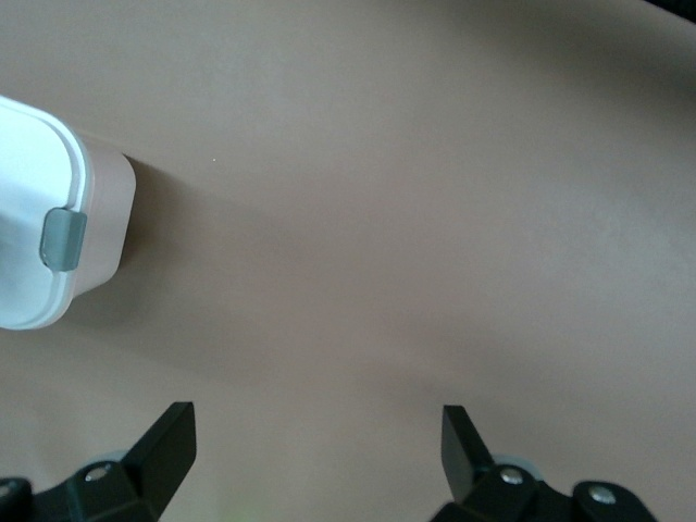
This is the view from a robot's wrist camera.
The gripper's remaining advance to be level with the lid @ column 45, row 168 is 29 cm.
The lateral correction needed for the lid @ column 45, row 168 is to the left.
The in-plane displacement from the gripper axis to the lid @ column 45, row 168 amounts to 30 cm to the left and 13 cm up.
